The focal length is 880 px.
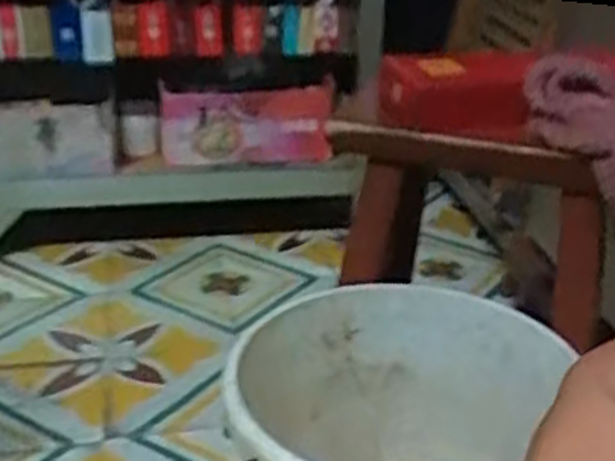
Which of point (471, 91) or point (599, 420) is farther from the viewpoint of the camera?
point (471, 91)

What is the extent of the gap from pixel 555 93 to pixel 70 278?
1.08 m

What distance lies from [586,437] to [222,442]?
0.88 meters

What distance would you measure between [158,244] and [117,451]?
2.349 ft

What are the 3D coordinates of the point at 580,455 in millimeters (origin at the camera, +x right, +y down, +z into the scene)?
(106, 88, 337)

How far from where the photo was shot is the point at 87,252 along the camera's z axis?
1.71 m

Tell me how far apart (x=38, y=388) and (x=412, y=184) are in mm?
662

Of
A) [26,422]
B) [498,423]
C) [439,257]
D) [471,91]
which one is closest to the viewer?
[498,423]

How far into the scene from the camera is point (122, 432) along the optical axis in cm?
117.6

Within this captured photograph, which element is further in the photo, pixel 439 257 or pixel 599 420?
pixel 439 257

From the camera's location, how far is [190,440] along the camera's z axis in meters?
1.17

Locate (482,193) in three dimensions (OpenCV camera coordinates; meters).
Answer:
(0.306, -0.065, 1.523)

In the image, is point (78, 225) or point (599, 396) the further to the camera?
point (78, 225)

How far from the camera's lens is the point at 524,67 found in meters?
1.07

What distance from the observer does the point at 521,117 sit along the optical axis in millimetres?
1031

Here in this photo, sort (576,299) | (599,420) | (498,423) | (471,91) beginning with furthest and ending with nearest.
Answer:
(471,91) → (498,423) → (576,299) → (599,420)

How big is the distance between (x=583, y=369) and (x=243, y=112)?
143.3cm

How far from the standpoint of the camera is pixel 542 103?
78.9 cm

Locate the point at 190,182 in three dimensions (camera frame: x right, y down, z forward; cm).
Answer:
(-24.7, -10.1, 186.8)

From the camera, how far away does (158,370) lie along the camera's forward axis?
1.34 m

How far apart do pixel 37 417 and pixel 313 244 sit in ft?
2.61

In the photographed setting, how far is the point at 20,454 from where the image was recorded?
1133 millimetres

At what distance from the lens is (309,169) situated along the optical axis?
2.08m
